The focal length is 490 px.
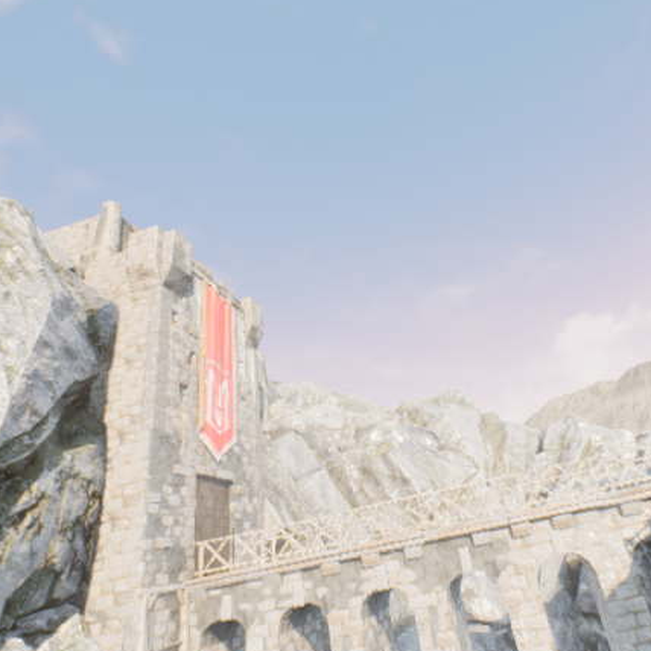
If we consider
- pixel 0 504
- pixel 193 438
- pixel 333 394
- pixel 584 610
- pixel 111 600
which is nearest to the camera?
pixel 0 504

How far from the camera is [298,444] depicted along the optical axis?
1334 inches

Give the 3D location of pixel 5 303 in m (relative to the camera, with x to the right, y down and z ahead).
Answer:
(-9.27, -0.75, 15.79)

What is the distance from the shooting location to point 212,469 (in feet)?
76.6

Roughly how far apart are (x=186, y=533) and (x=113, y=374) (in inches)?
277

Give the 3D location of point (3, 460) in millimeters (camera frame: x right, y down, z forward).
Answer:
(-8168, 3395, 14247)

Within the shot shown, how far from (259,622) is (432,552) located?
6.59m

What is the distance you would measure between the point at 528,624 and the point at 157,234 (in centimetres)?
2130

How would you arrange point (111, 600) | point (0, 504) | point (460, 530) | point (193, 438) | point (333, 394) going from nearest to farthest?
1. point (0, 504)
2. point (460, 530)
3. point (111, 600)
4. point (193, 438)
5. point (333, 394)

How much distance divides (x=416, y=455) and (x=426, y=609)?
19805 mm

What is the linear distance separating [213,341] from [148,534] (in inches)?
370

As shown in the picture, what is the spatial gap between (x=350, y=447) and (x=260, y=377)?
8378 mm

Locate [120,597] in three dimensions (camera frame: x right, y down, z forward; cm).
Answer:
(-654, 886, 1801)

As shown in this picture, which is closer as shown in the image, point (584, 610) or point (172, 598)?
point (172, 598)

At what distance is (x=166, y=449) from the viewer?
20.7 metres

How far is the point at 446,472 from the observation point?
35.2m

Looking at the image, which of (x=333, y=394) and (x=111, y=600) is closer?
(x=111, y=600)

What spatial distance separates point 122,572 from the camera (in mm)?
18330

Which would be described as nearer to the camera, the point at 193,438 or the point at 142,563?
the point at 142,563

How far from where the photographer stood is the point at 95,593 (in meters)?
18.4

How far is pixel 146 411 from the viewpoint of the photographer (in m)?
20.6

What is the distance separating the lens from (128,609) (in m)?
17.8

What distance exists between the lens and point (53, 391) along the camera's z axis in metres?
16.6
